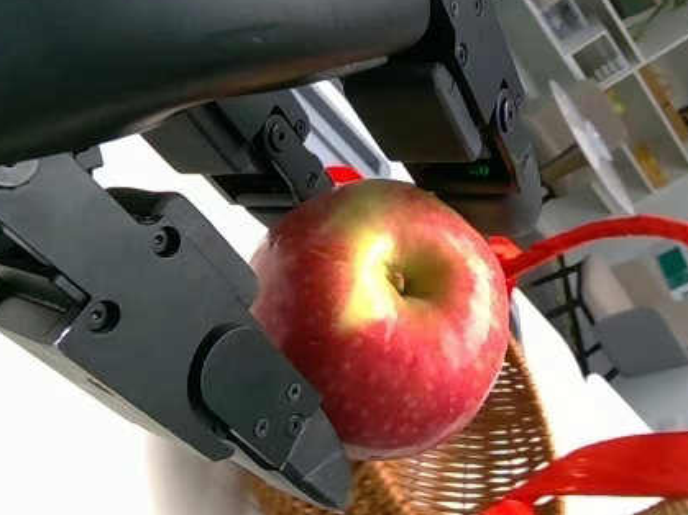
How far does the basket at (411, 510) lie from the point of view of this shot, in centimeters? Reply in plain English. The camera is 22.5 cm from the basket at (411, 510).
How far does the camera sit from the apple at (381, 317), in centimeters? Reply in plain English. Close to 13.5 cm.
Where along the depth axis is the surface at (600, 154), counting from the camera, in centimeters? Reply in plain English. The depth is 297.4 cm.
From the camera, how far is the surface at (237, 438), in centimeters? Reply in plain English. 10.7 cm.
